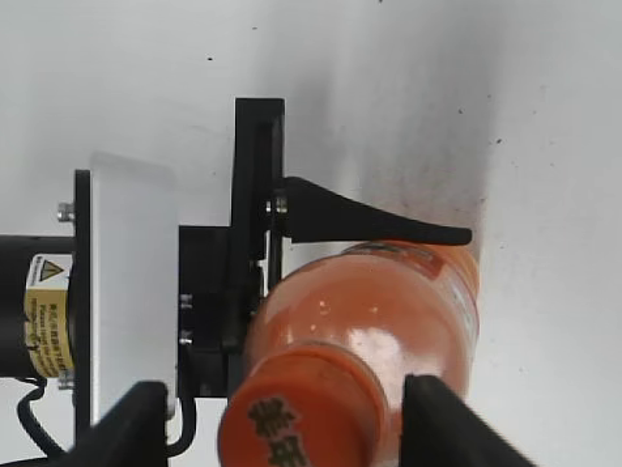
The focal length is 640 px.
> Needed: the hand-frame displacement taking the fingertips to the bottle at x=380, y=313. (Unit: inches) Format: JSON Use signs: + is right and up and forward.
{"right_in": 0.9, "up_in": 0.3, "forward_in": 1.3}
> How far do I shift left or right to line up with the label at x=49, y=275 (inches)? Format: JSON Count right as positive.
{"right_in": -3.2}
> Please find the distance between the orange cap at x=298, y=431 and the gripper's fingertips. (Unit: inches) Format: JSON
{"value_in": 0.3}
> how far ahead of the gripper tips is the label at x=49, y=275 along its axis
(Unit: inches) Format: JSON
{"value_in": 4.4}
